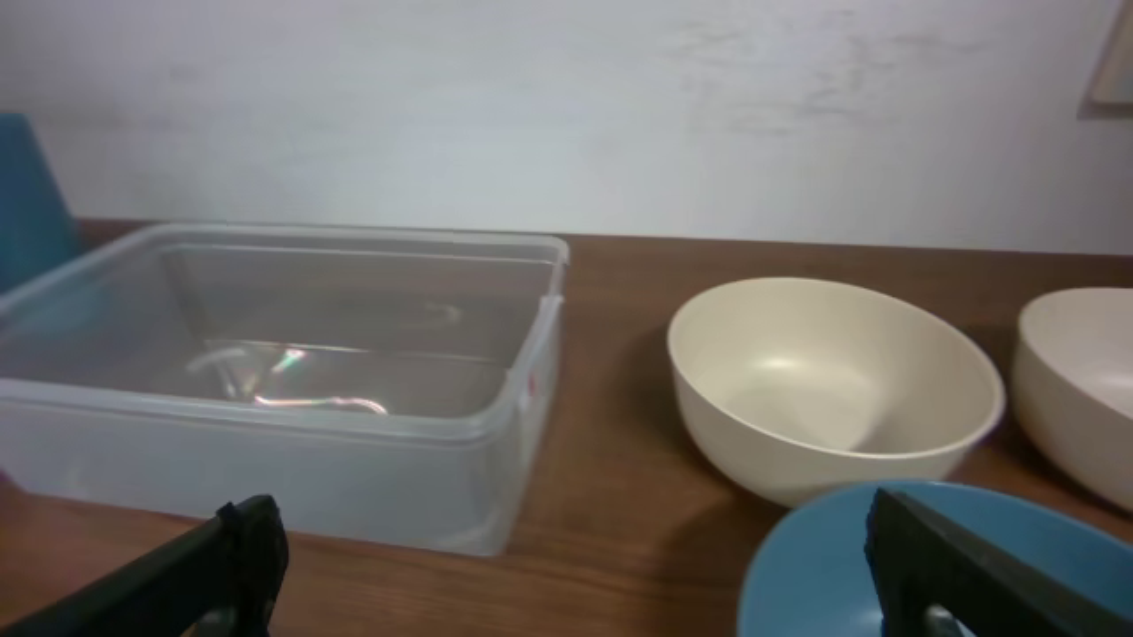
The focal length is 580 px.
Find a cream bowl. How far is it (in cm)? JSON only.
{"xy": [840, 391], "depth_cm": 38.1}
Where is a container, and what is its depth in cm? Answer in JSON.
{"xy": [312, 365], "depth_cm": 43.6}
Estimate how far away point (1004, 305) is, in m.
0.478
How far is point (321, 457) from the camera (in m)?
0.254
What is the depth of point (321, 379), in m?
0.421
